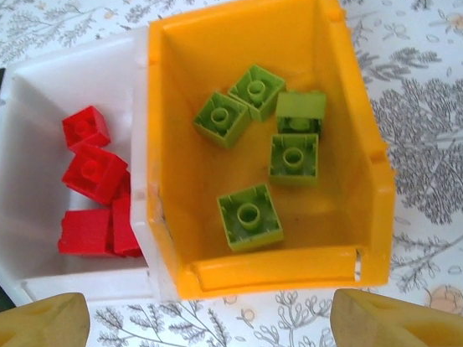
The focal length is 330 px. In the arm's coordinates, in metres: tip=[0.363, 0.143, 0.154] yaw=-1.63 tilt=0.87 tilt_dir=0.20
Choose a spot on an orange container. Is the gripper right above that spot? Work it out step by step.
Orange container: pixel (270, 270)
Going straight down, the gripper lands at: (268, 311)
Error right in the picture ≈ 0.008 m
Error up in the picture ≈ 0.021 m
Picture right, in the arm's axes = (cos(yaw), sin(yaw)) = (cos(-1.63), sin(-1.63)) = (-0.059, -0.998)
Picture up, in the arm's axes = (-sin(yaw), cos(yaw)) = (0.998, -0.059)
Move = error right * picture right + error up * picture up = 0.008 * (-0.059, -0.998) + 0.021 * (0.998, -0.059) = (0.020, -0.009) m
New position = tip + move = (0.363, 0.143) + (0.020, -0.009) = (0.383, 0.134) m
Distance to move = sqrt(0.020^2 + (-0.009)^2) = 0.022 m
Lined up (within 0.02 m)? 0.022 >= 0.02, so no
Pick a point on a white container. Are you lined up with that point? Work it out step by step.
White container: pixel (36, 90)
Going straight down, the gripper lands at: (268, 311)
Error right in the picture ≈ -0.162 m
Error up in the picture ≈ 0.167 m
Picture right, in the arm's axes = (cos(yaw), sin(yaw)) = (cos(-1.63), sin(-1.63)) = (-0.059, -0.998)
Picture up, in the arm's axes = (-sin(yaw), cos(yaw)) = (0.998, -0.059)
Move = error right * picture right + error up * picture up = -0.162 * (-0.059, -0.998) + 0.167 * (0.998, -0.059) = (0.176, 0.152) m
New position = tip + move = (0.363, 0.143) + (0.176, 0.152) = (0.539, 0.295) m
Distance to move = sqrt(0.176^2 + 0.152^2) = 0.233 m
Lined up (within 0.02 m)? 0.233 >= 0.02, so no
